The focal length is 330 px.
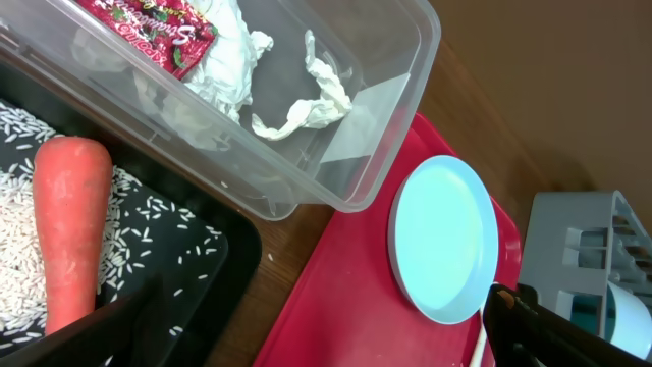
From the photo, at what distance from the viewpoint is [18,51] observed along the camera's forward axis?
0.189m

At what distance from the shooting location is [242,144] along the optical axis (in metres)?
0.159

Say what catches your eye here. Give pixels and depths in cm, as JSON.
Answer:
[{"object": "carrot", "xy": [69, 234], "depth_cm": 17.4}, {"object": "red wrapper", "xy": [153, 30], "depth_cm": 21.9}]

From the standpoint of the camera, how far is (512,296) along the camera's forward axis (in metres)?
0.082

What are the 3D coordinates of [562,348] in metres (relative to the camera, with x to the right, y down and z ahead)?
(0.046, 0.032, 0.064)

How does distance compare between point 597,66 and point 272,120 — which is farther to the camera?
point 597,66

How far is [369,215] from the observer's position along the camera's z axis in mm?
333

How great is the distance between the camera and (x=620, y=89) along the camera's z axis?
399 millimetres

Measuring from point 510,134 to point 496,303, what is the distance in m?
0.506

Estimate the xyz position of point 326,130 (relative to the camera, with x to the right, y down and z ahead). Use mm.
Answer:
(0, -48, 297)

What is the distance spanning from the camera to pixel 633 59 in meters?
0.368

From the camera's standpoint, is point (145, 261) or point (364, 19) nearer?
point (145, 261)

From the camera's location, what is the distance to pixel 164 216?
22.7cm

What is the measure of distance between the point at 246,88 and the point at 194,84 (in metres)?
0.037

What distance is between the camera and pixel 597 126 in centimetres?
45.4

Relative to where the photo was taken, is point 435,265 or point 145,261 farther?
point 435,265

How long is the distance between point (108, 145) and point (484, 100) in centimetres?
47.4

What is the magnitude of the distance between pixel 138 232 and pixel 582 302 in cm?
50.0
